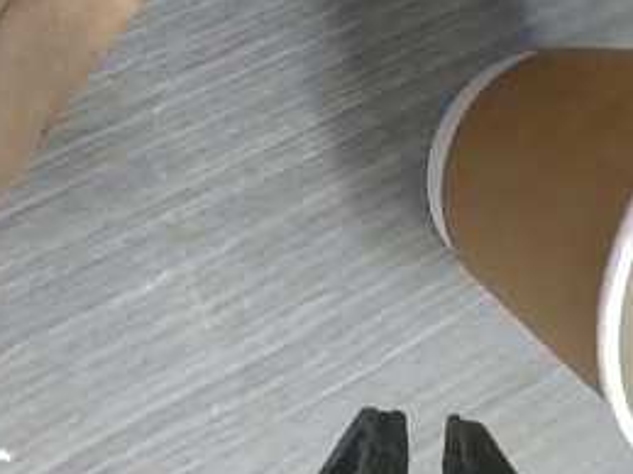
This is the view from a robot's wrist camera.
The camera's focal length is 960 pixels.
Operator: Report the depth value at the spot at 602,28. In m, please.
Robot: 0.253
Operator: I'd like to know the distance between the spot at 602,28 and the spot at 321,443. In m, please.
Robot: 0.135
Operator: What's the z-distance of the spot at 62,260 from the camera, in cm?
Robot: 21.8
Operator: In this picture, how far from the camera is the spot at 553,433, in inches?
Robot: 11.5
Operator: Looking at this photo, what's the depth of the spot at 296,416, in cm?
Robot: 25.3
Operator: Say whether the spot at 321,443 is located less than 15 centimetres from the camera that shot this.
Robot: Nope
